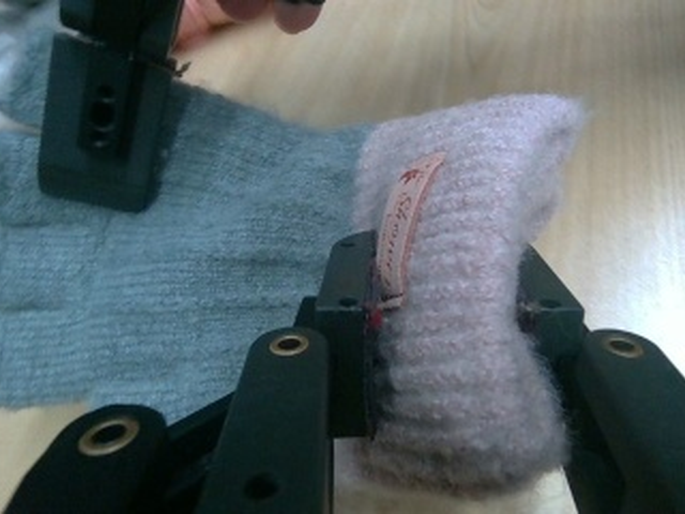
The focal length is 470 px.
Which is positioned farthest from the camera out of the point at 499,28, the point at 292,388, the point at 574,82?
the point at 499,28

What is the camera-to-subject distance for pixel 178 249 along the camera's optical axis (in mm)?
128

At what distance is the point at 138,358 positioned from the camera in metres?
0.12

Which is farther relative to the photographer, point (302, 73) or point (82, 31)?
point (302, 73)

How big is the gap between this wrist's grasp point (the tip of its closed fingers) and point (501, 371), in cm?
4.4

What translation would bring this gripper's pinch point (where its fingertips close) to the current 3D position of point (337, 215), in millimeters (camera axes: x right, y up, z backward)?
(-21, 19, -22)

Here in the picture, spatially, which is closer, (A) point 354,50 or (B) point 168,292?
(B) point 168,292

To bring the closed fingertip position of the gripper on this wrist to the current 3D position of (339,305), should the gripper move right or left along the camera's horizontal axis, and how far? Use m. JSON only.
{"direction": "left", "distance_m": 0.021}

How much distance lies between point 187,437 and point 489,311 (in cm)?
4.8

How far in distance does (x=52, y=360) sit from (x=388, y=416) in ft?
0.29

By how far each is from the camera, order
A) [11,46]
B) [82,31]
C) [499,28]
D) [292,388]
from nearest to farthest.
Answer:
1. [292,388]
2. [82,31]
3. [499,28]
4. [11,46]

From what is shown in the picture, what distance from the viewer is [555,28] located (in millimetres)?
210

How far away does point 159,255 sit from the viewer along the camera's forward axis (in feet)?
0.42

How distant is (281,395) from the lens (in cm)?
6.1

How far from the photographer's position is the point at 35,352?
0.392 ft

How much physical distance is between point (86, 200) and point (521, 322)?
9.9 centimetres

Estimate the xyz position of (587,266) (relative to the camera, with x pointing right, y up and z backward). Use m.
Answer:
(0.081, -0.003, -0.147)

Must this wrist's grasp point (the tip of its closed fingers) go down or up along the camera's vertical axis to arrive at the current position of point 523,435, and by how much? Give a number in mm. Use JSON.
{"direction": "down", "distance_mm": 19}

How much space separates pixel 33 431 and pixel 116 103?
0.438 feet

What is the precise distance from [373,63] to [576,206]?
126mm

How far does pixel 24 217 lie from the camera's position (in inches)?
4.50

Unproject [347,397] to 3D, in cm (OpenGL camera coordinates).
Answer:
(0.1, -2.3, -7.6)

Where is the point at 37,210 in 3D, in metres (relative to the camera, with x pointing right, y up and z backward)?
(-0.071, 0.011, -0.116)

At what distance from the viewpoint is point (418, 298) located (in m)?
0.08

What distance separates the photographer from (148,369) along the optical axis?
116mm

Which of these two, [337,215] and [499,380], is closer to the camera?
[499,380]

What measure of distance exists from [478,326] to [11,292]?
0.11 m
